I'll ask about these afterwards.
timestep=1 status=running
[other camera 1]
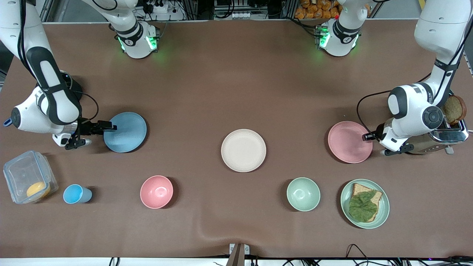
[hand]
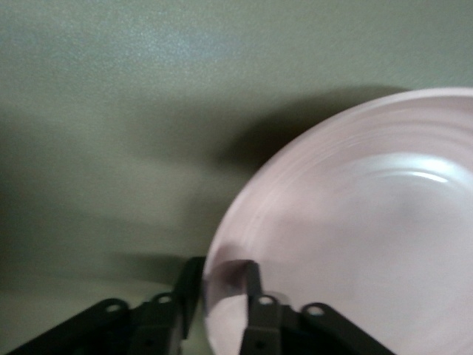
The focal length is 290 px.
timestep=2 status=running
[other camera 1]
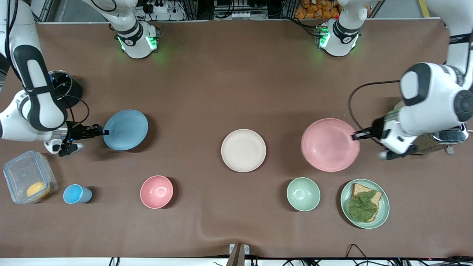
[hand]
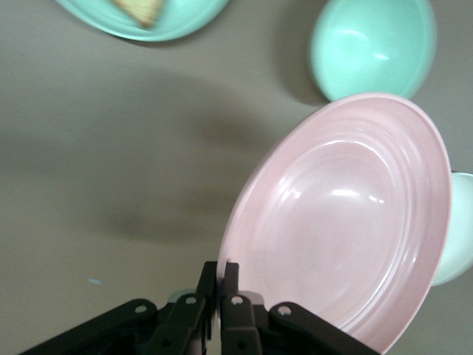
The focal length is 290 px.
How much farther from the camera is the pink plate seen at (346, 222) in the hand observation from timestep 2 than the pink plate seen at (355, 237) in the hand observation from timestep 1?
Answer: 4.3 cm
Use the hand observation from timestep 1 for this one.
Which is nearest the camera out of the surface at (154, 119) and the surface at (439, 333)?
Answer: the surface at (154, 119)
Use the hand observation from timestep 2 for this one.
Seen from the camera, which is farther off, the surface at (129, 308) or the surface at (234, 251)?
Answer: the surface at (234, 251)
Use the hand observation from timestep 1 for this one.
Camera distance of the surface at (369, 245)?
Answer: approx. 15.1 cm
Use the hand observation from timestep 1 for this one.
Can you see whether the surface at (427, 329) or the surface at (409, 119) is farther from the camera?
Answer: the surface at (427, 329)
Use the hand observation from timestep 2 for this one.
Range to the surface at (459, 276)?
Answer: approx. 51.7 cm
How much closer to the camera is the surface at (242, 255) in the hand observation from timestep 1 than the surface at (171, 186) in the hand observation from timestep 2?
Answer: 21.3 cm
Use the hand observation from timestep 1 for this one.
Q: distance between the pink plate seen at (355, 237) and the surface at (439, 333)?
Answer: approx. 9.3 cm
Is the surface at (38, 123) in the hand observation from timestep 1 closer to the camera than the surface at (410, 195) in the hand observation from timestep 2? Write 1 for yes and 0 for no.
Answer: 1
